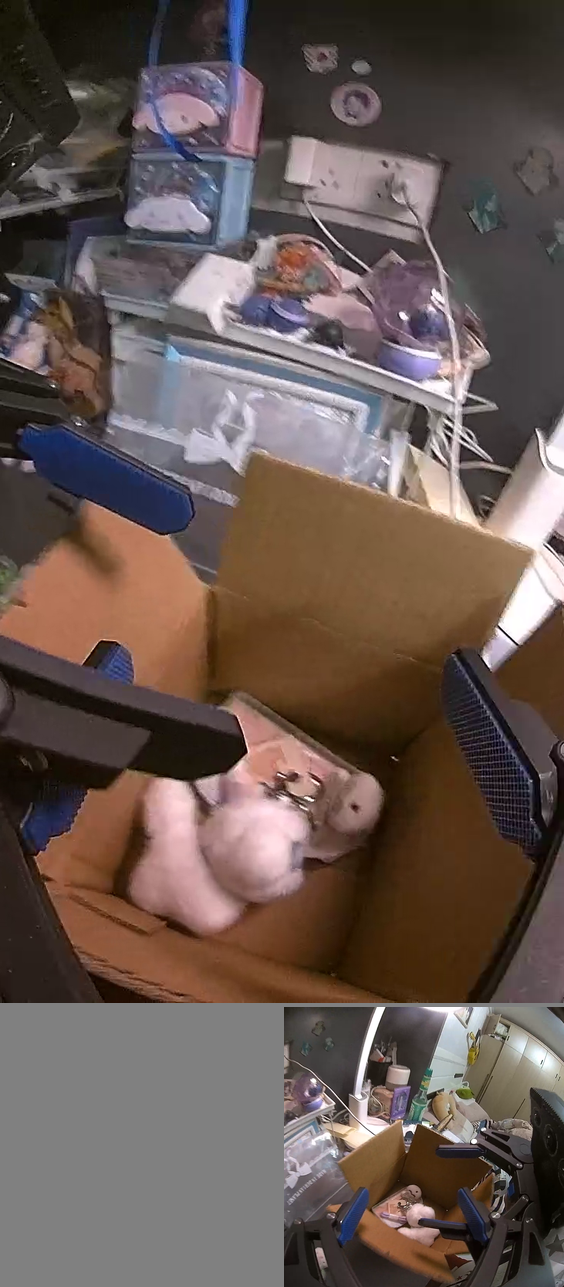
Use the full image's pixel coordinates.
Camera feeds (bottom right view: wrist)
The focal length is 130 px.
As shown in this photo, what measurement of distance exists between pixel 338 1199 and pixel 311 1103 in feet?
0.746

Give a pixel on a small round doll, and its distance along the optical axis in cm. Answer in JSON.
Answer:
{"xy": [414, 1190], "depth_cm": 27.2}

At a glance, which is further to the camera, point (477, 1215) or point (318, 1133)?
point (318, 1133)

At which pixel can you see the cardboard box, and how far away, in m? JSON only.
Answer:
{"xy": [431, 1171], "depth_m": 0.263}

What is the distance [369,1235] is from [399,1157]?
161 mm

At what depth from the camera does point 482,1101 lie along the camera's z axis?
2.350 meters

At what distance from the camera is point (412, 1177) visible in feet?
0.978

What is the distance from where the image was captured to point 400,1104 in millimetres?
514

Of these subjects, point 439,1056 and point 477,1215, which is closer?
point 477,1215

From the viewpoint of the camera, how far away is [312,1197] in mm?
191

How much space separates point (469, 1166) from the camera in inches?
8.70

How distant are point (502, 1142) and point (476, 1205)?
93mm

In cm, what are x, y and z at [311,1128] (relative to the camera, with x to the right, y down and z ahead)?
(-25.3, -4.6, 21.6)

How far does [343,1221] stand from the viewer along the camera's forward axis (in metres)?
0.063

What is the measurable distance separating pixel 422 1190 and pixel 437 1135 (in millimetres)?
157

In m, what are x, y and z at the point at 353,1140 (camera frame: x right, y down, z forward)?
(-0.203, -0.021, 0.343)

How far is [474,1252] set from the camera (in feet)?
0.232

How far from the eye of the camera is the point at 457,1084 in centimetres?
151.3

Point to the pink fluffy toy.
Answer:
(421, 1215)
